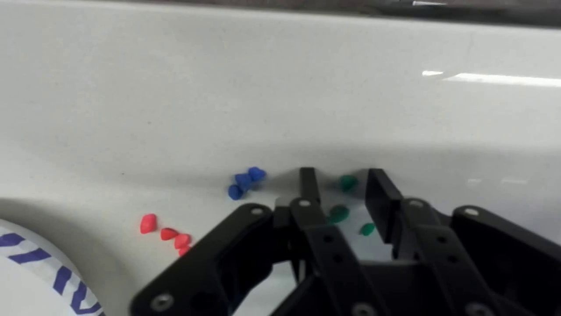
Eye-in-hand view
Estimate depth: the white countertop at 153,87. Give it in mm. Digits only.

145

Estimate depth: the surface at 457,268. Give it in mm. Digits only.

84

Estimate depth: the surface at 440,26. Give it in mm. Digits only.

139

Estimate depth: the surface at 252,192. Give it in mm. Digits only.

171

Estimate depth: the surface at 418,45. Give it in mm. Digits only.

142

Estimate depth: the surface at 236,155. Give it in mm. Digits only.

161

